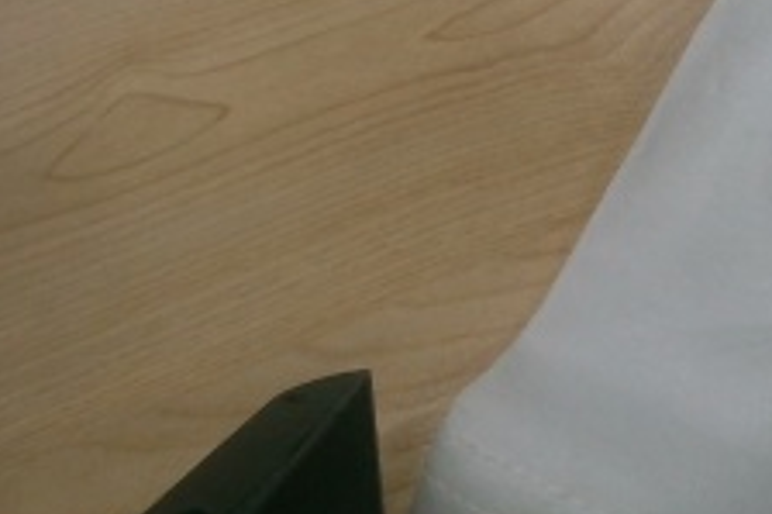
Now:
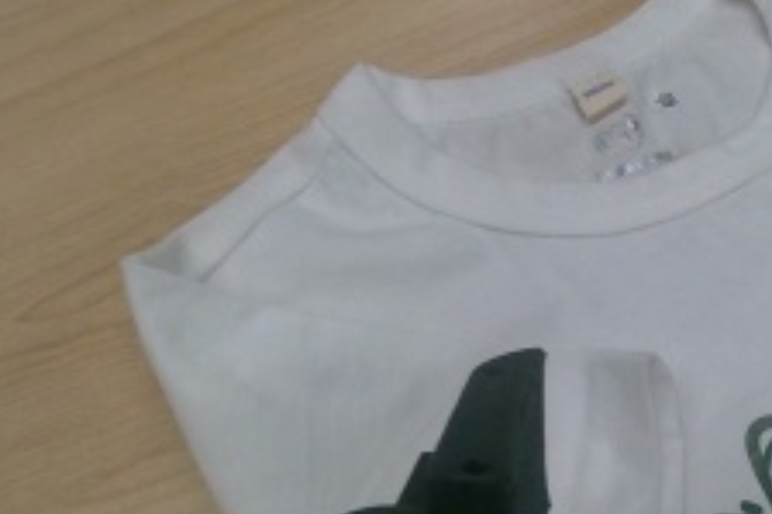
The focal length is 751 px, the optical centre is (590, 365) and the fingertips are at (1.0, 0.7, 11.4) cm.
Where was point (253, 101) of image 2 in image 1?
out of view
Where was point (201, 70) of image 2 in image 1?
out of view
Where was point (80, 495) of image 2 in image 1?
[525, 246]
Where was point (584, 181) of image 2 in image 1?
out of view
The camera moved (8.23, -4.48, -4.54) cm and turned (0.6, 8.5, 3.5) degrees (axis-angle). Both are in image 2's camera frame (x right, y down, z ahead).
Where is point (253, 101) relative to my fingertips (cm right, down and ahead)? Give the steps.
Same point in image 1: out of view, so can't triangulate
Depth ≈ 20.6 cm
Right of the camera = (x − centre x) × depth ÷ focal length = (253 − 590) × 20.6 ÷ 751 = -9.2 cm
Down from the camera = (y − centre y) × depth ÷ focal length = (101 − 365) × 20.6 ÷ 751 = -7.2 cm
Offset = (right, down, depth) − fingertips = (-9.2, -7.2, 20.6) − (1.0, 0.7, 11.4) = (-10.2, -7.9, 9.2) cm
Is that point where the fingertips would close? no
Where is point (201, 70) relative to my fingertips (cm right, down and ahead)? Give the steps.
Same point in image 1: out of view, so can't triangulate
Depth ≈ 20.8 cm
Right of the camera ≈ -10.9 cm
Down from the camera ≈ -8.3 cm
Offset = (right, down, depth) − fingertips = (-10.9, -8.3, 20.8) − (1.0, 0.7, 11.4) = (-11.9, -9.0, 9.4) cm
Is that point where the fingertips would close? no
